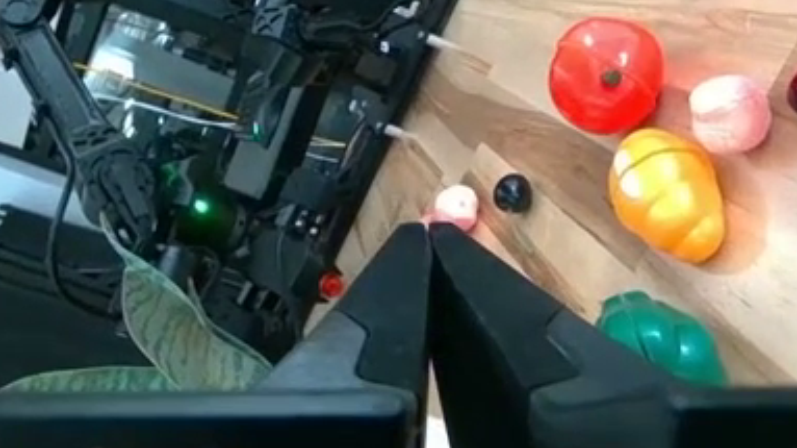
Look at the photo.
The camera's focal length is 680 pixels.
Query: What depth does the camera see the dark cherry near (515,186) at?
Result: Around 42.9 cm.
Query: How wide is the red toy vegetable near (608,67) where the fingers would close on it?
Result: Around 5.5 cm.
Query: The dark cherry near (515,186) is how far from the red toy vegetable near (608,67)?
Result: Around 11.7 cm.
